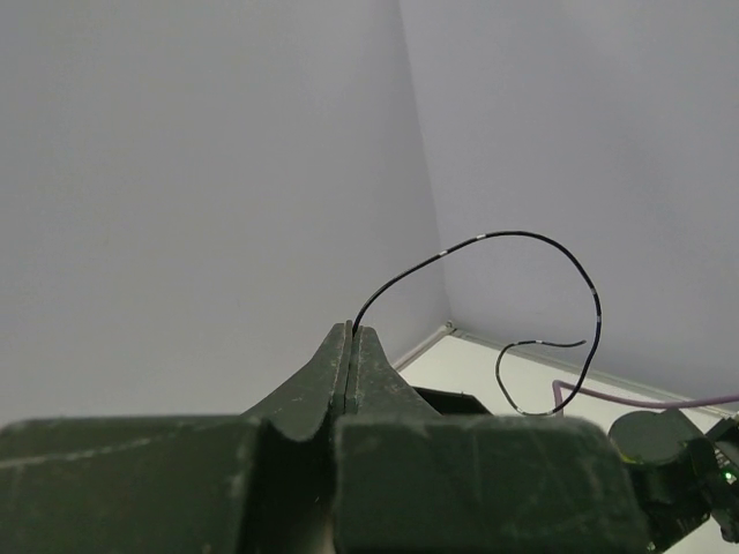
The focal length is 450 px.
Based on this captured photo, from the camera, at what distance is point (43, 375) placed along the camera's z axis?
0.602 metres

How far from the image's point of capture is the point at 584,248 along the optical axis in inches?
33.70

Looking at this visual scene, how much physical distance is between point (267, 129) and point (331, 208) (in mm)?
193

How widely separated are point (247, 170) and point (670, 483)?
0.680 meters

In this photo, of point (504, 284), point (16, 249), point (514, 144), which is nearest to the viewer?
point (16, 249)

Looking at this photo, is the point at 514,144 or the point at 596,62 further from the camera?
the point at 514,144

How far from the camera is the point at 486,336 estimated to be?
1.139 metres

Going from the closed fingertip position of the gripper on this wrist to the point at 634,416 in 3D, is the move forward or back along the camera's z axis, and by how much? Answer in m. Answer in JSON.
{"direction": "forward", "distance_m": 0.254}

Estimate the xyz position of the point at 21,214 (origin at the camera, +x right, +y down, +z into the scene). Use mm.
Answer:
(-430, -85, 546)

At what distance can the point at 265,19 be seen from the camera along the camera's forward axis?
0.700 metres

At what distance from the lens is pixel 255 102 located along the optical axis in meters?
0.722

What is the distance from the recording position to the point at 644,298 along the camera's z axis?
2.669 feet

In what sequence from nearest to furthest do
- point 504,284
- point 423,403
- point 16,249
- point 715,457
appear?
1. point 423,403
2. point 715,457
3. point 16,249
4. point 504,284

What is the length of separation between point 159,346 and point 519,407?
65.1 cm

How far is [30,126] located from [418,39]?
2.315ft

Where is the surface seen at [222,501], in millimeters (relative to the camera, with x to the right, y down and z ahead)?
(-11, 15, 32)

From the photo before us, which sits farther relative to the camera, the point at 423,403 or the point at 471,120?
the point at 471,120

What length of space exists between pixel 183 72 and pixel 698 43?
0.713m

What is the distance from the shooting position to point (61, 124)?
0.554 meters

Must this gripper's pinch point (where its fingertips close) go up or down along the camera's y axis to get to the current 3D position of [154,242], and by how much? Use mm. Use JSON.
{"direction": "up", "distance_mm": 76}

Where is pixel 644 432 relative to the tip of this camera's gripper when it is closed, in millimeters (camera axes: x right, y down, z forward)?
(241, 112, 237)

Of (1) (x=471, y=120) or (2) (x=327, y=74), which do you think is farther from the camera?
(1) (x=471, y=120)

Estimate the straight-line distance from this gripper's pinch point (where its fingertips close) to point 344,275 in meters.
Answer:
0.787

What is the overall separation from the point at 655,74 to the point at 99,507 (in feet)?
2.717

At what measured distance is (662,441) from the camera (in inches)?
14.72

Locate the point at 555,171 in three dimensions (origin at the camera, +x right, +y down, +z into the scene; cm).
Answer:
(33.9, -20.8, 83.3)

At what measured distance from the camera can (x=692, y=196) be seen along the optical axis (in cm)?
69.1
